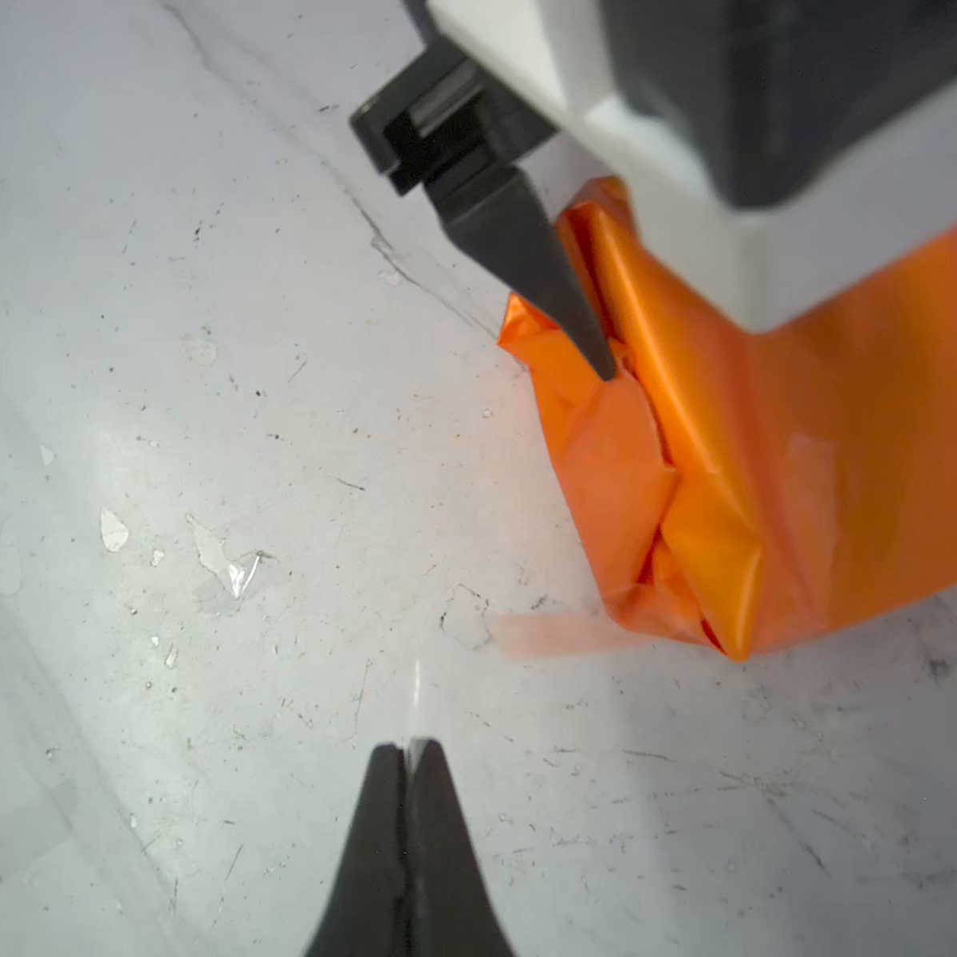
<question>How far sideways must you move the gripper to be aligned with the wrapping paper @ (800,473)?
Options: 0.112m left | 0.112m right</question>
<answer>0.112m right</answer>
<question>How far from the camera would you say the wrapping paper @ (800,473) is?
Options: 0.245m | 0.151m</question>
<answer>0.151m</answer>
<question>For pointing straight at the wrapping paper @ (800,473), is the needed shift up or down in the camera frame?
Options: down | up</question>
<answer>up</answer>
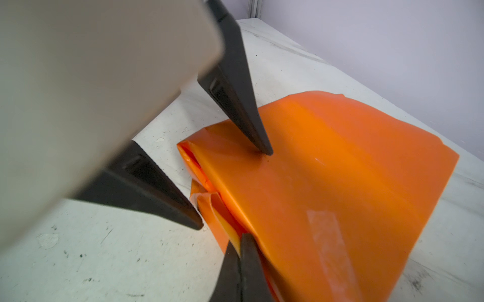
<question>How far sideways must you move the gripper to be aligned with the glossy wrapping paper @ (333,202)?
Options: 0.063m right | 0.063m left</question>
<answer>0.063m right</answer>
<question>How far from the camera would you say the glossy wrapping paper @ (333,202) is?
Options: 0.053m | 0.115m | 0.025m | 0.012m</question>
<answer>0.115m</answer>
